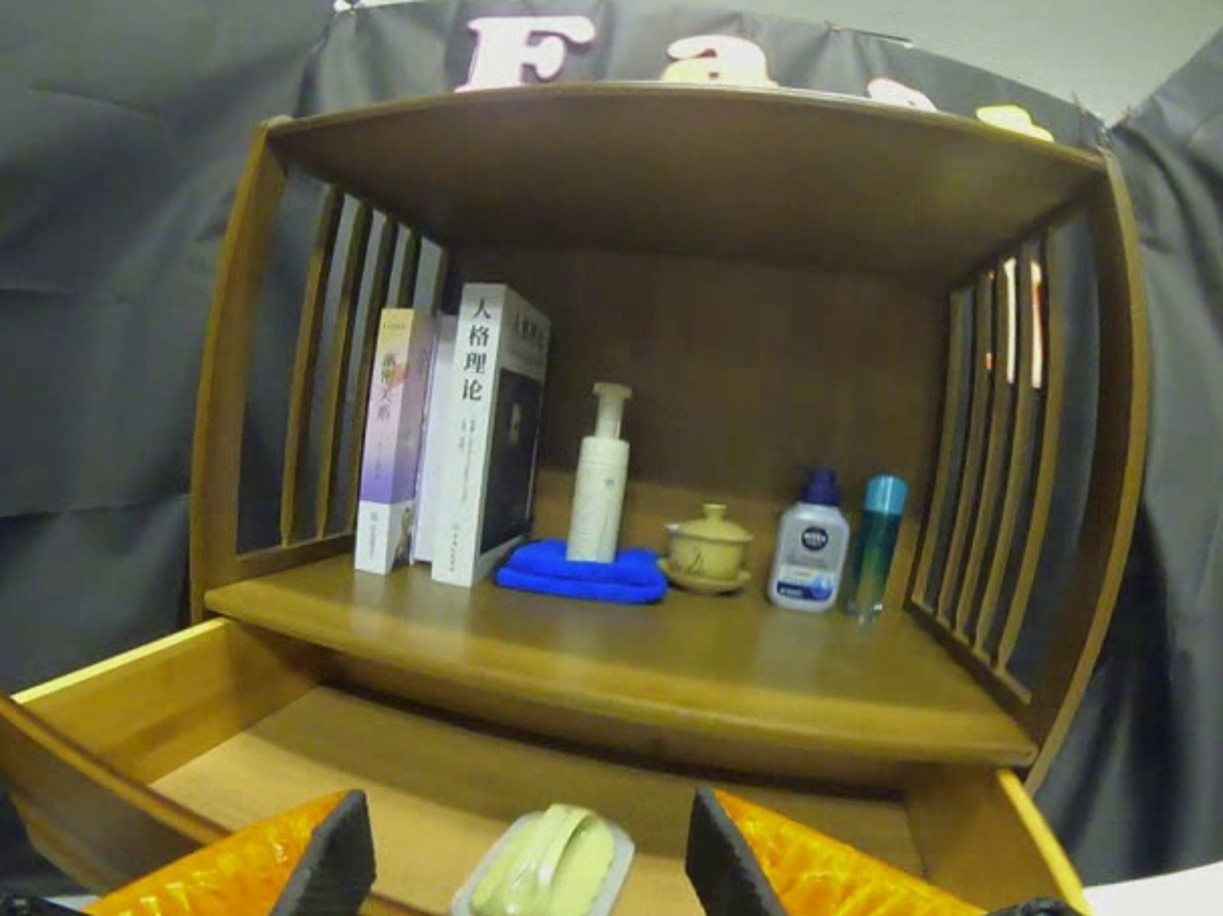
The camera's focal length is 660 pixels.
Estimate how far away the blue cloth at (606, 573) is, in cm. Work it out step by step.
Real span ≈ 12.9 cm
Endpoints: (502, 563), (665, 579)
Span in pixels = √((665 − 502)² + (579 − 563)²) = 164 px
Distance from the camera = focal length × real span / span in pixels = 660 × 12.9 / 164 = 51.9 cm
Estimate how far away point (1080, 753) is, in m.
0.772
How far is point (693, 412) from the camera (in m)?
0.631
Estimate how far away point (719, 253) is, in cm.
57.2
